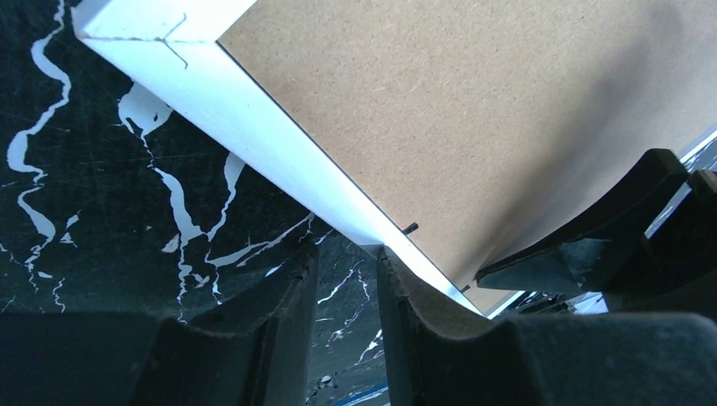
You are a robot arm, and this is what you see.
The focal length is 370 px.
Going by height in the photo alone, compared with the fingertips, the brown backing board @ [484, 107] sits higher.
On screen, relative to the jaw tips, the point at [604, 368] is lower.
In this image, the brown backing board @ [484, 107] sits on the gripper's right.
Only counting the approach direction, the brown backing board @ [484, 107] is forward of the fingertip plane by 1.1 inches.
